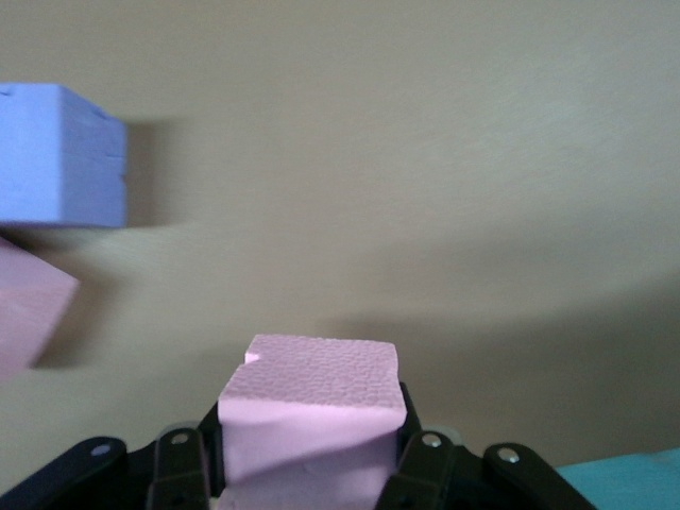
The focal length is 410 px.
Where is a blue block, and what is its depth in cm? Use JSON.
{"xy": [62, 146], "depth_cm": 17.9}
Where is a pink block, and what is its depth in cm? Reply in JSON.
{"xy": [312, 409], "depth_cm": 12.8}
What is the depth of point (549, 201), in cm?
24.7
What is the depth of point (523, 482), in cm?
9.6
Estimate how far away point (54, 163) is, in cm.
17.8
